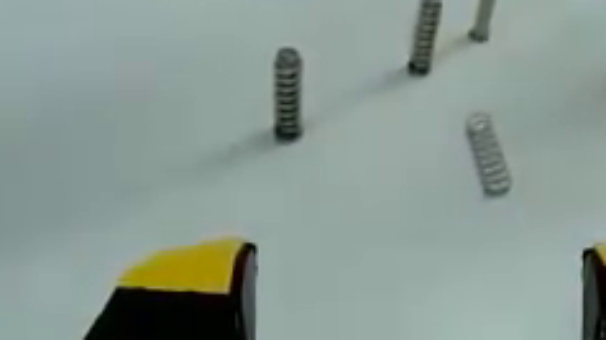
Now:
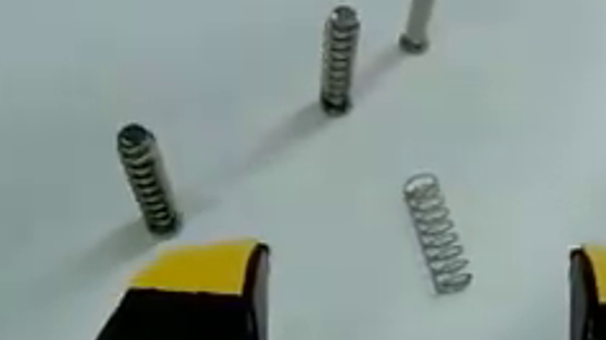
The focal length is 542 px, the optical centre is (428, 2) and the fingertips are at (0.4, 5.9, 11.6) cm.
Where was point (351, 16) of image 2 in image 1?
out of view
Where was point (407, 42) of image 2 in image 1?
[474, 34]
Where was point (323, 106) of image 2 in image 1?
[409, 69]
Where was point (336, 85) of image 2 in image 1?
[421, 52]
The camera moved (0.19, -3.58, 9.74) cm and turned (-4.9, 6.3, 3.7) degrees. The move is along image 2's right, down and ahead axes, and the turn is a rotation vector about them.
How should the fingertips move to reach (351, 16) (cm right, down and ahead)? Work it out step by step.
In image 1: out of view, so can't triangulate
Estimated depth ≈ 23.2 cm
Right of the camera = (x − centre x) × depth ÷ focal length = (351 − 428) × 23.2 ÷ 542 = -3.3 cm
Down from the camera = (y − centre y) × depth ÷ focal length = (16 − 2) × 23.2 ÷ 542 = 0.6 cm
From the fingertips = (right, down, depth) − fingertips = (-3.3, 0.6, 23.2) − (0.4, 5.9, 11.6) = (-3.7, -5.3, 11.6) cm
Would the fingertips close on that exact spot? no
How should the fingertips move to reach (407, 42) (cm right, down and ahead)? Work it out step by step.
In image 1: (474, 34)
Lens distortion: small
With the camera's turn undone = (474, 34) rotated by (4.9, -6.3, -3.7) degrees = (415, -14)
Shift in y = -14 − 42 = -56 px
Pixels from centre = -14 − 2 = -16 px
Depth = (focal length × move down − pixels from centre × move ahead) ÷ shift = (542 × (-3.58) − (-16) × 9.74) ÷ (-56) = (-1940.36 − (-155.84)) ÷ (-56) = -1784.52 ÷ (-56) = 31.9 cm
Right of the camera = (x − centre x) × depth ÷ focal length = (407 − 428) × 31.9 ÷ 542 = -1.2 cm
Down from the camera = (y − centre y) × depth ÷ focal length = (42 − 2) × 31.9 ÷ 542 = 2.4 cm
From the fingertips = (right, down, depth) − fingertips = (-1.2, 2.4, 31.9) − (0.4, 5.9, 11.6) = (-1.6, -3.5, 20.3) cm
Would the fingertips close on that exact spot? no
